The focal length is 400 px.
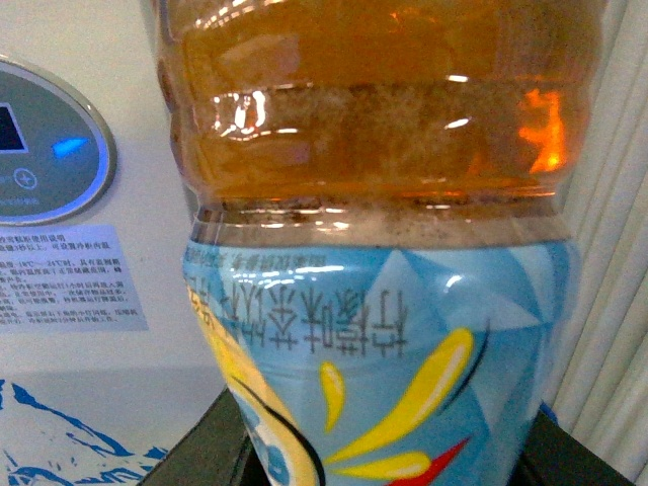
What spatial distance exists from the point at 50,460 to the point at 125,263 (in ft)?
0.750

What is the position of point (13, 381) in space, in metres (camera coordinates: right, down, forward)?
(-0.213, 0.092, 0.274)

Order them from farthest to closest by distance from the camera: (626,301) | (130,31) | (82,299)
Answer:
(626,301) → (82,299) → (130,31)

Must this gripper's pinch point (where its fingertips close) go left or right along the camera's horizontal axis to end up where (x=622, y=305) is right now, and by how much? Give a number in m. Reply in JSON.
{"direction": "right", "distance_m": 0.323}

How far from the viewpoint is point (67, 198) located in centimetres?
19.5

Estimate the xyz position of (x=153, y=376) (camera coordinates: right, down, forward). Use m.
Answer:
(-0.117, 0.088, 0.274)

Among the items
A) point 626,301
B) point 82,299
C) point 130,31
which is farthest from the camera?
point 626,301

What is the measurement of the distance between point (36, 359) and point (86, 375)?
3.2 centimetres

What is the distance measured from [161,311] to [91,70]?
135 mm

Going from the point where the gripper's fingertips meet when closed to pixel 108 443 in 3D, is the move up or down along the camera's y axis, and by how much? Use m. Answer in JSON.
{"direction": "down", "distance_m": 0.134}

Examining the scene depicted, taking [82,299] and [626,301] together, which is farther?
[626,301]

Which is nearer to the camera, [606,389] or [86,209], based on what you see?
[86,209]

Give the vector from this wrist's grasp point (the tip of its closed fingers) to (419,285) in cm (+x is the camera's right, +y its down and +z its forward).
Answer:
(0.5, -1.7, -4.6)

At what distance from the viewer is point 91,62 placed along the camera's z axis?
0.544 ft

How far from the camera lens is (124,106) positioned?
17.6cm

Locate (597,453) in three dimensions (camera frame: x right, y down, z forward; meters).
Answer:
(0.340, 0.255, 0.496)

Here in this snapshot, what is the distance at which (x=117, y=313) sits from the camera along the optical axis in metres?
0.242

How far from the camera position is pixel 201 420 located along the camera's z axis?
6.8 cm

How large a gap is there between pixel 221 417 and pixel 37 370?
10.66 inches

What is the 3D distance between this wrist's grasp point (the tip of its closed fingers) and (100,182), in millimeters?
157

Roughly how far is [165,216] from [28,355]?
0.151 metres

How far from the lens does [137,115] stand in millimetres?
179

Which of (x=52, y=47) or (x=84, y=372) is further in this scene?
(x=84, y=372)

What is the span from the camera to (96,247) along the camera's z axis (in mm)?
215

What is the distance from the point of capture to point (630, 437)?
0.439 meters

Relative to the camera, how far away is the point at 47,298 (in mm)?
233
